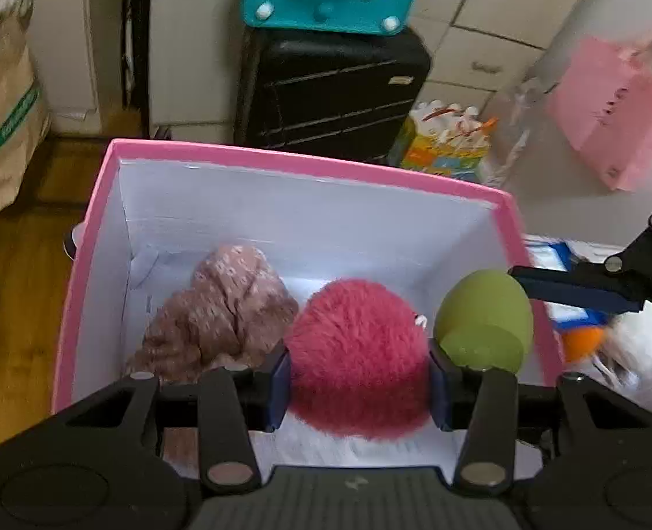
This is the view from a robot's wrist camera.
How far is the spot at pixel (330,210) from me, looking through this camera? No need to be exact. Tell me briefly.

8 inches, roughly.

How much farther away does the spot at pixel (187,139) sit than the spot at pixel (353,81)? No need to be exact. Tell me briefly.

12 inches behind.

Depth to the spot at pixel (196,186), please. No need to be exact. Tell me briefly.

8 inches.

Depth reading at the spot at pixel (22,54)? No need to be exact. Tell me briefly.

26 inches or so.

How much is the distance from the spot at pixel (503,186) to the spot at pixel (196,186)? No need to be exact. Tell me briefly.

Roughly 49 inches in a straight line.

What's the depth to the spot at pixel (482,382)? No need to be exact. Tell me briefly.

Looks like 4 inches.

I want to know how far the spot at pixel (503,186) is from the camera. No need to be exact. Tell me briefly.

Around 49 inches.

